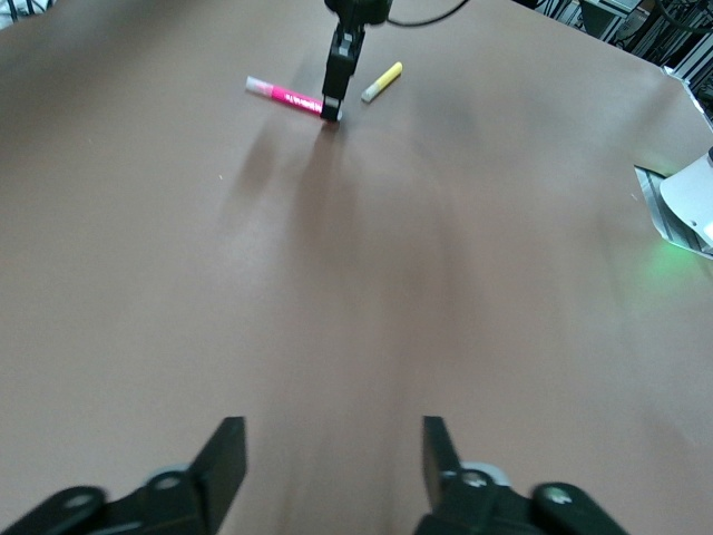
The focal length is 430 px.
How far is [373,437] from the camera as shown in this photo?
359mm

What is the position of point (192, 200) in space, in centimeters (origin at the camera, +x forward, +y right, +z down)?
(45.0, -17.5, -7.5)

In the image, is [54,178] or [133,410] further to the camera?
[54,178]

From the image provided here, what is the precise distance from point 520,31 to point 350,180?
841mm

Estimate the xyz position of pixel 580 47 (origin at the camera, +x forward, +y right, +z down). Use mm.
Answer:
(1151, 594, -605)

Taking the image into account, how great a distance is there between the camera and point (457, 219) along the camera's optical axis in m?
0.560

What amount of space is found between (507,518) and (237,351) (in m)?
0.300

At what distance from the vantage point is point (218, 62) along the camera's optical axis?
0.611 metres

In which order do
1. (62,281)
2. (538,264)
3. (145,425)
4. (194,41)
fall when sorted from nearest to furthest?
(145,425)
(62,281)
(538,264)
(194,41)

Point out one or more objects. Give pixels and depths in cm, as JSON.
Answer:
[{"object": "yellow pen", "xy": [381, 81], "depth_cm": 69.1}]

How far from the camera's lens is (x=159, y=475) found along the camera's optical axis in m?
0.114

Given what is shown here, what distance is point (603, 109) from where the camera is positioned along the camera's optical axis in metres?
0.931

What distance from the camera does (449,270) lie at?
1.639ft

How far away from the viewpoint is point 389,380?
39.4 centimetres

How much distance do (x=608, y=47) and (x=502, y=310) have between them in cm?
115.4

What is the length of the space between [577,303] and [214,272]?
0.425 m

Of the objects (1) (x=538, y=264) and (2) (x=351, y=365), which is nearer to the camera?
(2) (x=351, y=365)

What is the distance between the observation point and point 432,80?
773mm
